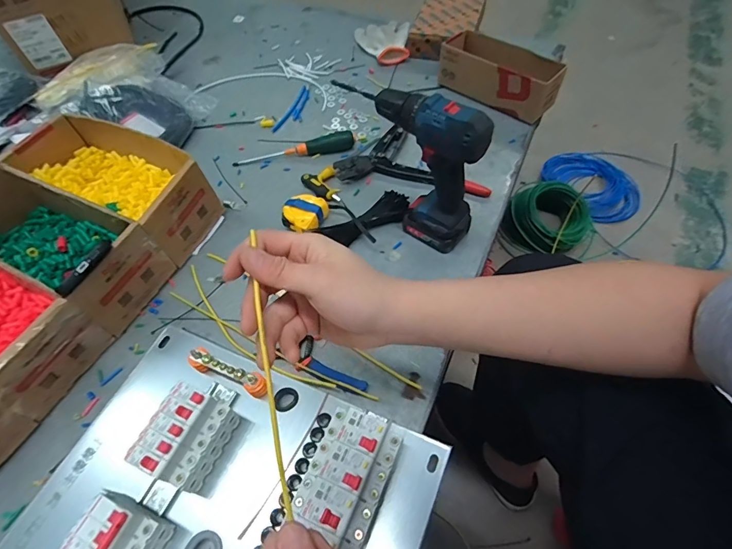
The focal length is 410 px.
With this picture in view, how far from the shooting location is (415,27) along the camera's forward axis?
0.942m

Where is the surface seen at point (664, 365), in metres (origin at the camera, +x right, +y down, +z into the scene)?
(0.250, 0.076, 0.345)

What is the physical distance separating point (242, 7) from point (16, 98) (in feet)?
2.022

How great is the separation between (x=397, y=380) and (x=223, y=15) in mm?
1150

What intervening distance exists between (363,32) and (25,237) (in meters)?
0.847

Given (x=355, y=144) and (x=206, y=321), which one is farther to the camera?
(x=355, y=144)

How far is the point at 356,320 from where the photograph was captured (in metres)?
0.307

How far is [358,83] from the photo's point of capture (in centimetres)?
92.1

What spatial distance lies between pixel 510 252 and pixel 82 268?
103.4cm

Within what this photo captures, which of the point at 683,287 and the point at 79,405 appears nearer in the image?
the point at 683,287

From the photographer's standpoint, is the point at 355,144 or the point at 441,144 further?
the point at 355,144

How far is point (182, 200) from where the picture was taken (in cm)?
60.3

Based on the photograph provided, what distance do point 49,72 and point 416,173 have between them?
3.089 ft

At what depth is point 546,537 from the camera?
2.573ft

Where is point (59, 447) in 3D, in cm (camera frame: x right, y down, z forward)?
(-37.4, 21.1, 50.3)

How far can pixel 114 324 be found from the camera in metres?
0.571

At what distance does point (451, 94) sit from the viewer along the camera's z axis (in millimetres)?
886

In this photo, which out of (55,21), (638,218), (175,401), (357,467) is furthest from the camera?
(638,218)

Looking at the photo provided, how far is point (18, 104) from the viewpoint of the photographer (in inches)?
36.30

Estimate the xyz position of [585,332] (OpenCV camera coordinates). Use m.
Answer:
(0.177, 0.046, 0.332)

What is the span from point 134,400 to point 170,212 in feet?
0.837

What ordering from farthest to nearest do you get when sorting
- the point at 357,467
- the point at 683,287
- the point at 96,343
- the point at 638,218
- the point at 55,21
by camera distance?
the point at 638,218 → the point at 55,21 → the point at 96,343 → the point at 357,467 → the point at 683,287

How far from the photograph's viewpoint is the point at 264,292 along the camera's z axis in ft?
1.067
